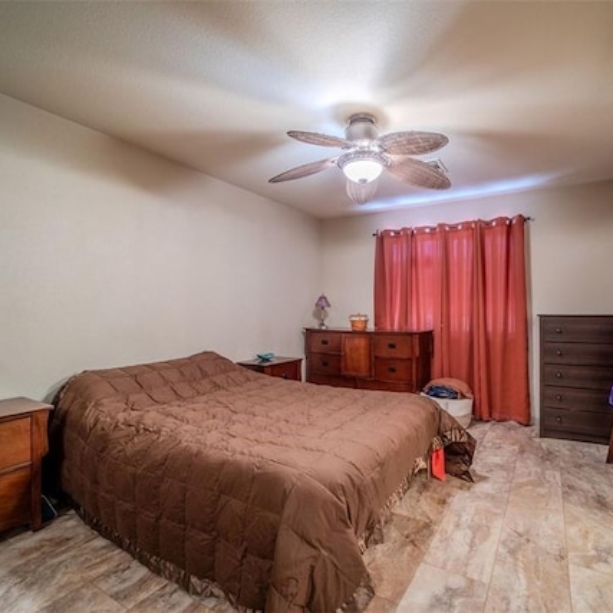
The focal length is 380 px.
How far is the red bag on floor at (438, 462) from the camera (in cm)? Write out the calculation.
Endpoints: (438, 448), (439, 480)
Real size ≈ 22.6 cm
Size in pixels = √((439 - 438)² + (480 - 448)²) = 32 px
Depth = focal length · real size / size in pixels = 380 · 22.6 / 32 = 268.4 cm
